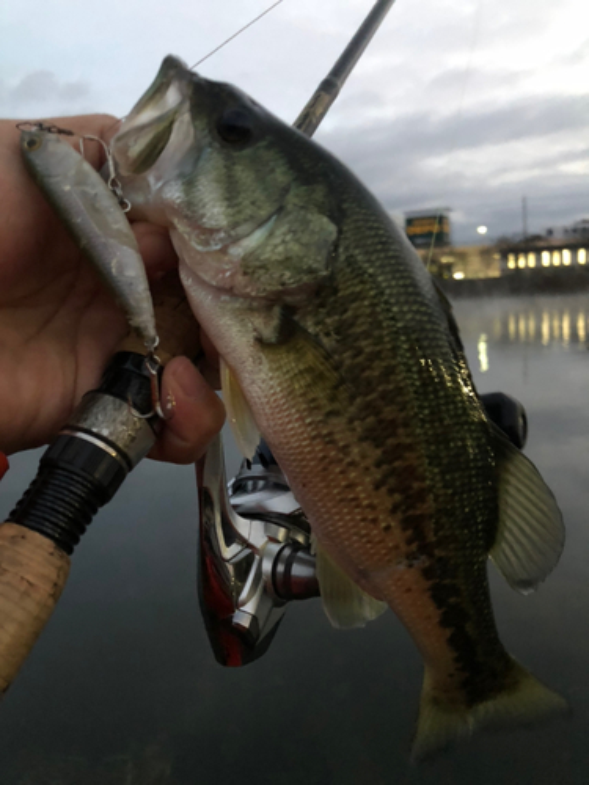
Tell me the distance between the camera and the treble hook at (x=112, y=171). Report lengths in cm. Roughly is fine. Return JSON.
Answer:
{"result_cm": 18}
Report the depth value at point (x=401, y=269). Report lengths in cm. Roughly is fine. Return JSON.
Answer:
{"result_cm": 20}
what depth is point (x=58, y=379) at
Report lengths in cm. Roughly is fine. Return JSON.
Answer:
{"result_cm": 23}
Say the depth of point (x=7, y=416). Report lengths in cm. Roughly is fine. Return JSON.
Answer:
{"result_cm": 22}
the depth at point (x=402, y=377), in cm? Roughly is fine. Return JSON.
Answer:
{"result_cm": 20}
